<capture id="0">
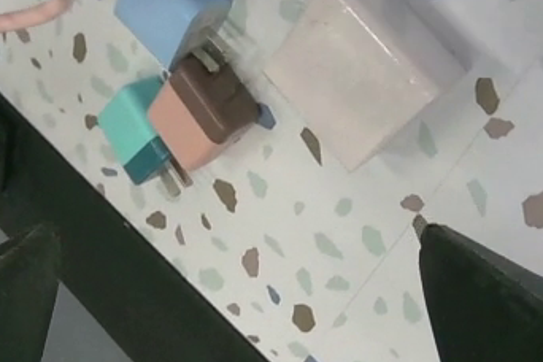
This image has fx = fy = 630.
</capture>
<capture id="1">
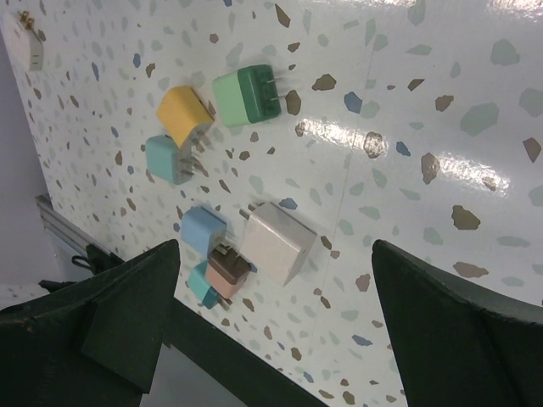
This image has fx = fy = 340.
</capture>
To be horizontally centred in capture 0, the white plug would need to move left.
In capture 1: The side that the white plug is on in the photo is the left.
